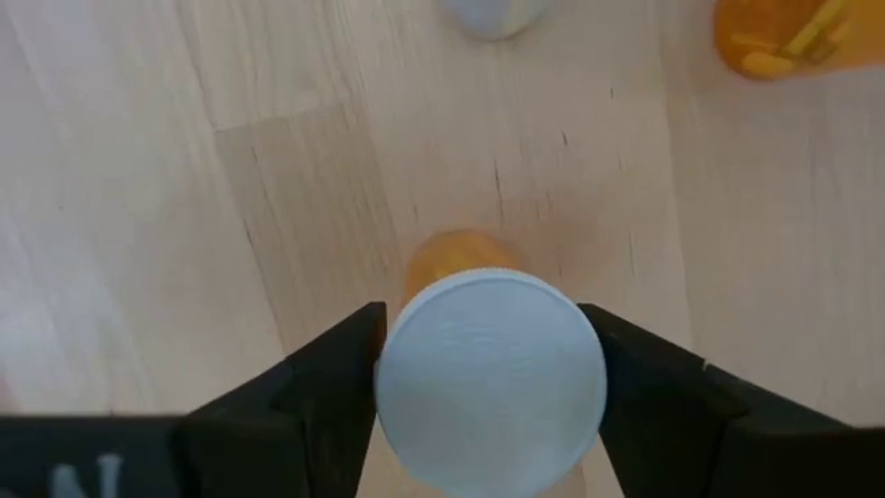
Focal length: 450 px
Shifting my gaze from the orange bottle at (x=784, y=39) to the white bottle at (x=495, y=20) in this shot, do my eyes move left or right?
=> Left
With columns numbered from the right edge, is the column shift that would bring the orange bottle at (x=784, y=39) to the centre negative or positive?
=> Positive
